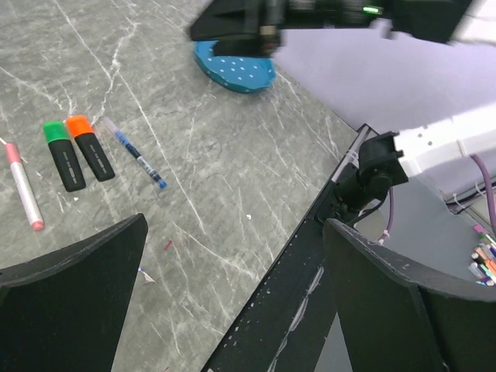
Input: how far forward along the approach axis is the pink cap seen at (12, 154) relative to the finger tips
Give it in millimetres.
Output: 183 millimetres
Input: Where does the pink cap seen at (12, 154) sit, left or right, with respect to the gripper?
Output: Left
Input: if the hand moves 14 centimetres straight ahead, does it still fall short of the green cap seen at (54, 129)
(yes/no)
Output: Yes
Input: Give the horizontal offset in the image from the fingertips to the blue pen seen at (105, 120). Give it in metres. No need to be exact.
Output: 0.22 metres to the left
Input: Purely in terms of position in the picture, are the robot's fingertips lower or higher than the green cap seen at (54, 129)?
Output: Lower
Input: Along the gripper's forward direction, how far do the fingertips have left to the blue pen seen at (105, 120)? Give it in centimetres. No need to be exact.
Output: 29 centimetres
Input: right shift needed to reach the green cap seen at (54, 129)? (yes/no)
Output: No
